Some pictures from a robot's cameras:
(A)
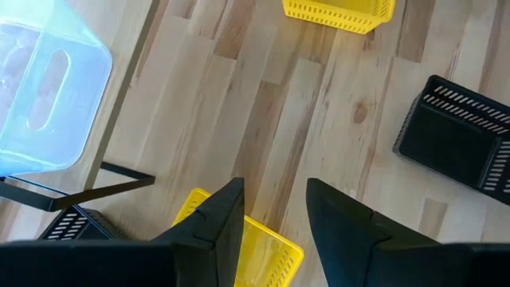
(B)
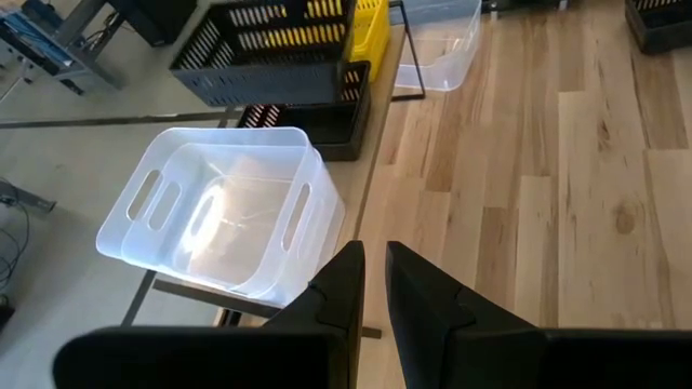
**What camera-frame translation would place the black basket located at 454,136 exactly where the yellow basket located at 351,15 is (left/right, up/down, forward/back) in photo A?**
Left 15.4 cm, then up 16.6 cm, then back 1.5 cm.

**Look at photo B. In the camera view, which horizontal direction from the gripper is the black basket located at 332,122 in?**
Left.

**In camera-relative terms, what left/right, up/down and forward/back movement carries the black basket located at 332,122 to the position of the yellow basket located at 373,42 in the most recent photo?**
Right 4.9 cm, then up 8.7 cm, then back 3.0 cm.

